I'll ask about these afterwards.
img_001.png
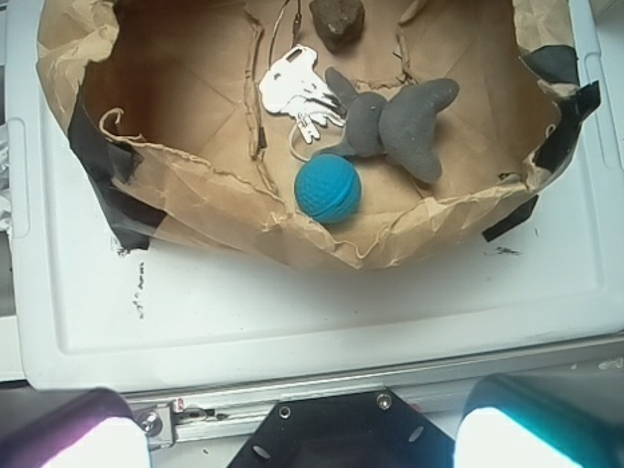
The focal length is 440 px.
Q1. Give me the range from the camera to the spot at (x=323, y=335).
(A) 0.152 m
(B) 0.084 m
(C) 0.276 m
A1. C

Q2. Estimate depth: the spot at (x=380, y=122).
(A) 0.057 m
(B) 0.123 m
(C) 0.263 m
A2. C

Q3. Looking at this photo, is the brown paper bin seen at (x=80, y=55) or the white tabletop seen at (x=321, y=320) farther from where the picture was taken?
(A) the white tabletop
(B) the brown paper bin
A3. A

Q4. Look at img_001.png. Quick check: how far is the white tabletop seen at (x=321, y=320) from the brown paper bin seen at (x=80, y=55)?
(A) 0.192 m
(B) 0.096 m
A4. A

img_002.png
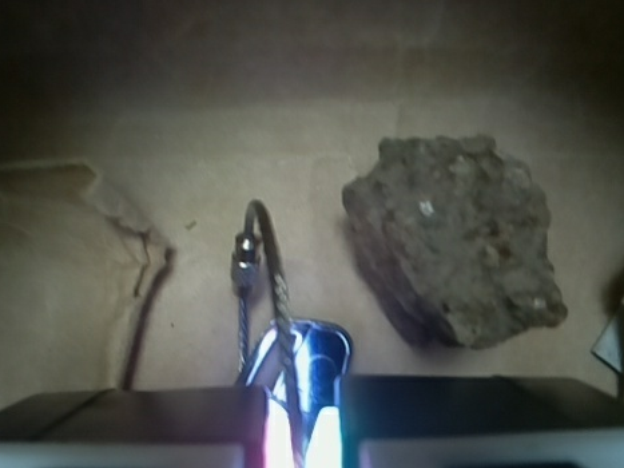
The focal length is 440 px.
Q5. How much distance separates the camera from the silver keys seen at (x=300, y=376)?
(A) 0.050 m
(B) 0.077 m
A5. B

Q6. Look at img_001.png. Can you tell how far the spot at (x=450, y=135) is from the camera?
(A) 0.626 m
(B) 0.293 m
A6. B

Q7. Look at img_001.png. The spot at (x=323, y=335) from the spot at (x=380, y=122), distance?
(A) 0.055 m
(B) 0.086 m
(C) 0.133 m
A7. C

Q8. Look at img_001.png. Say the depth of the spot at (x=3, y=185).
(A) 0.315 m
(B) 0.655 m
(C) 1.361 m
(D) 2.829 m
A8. A

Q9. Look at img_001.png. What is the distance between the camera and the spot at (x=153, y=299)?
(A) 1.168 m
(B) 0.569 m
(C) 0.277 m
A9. C

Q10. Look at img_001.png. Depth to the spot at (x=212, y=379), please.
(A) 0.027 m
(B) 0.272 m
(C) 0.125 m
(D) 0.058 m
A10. B

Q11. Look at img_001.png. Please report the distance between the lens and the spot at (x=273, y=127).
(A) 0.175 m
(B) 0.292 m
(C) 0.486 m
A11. B

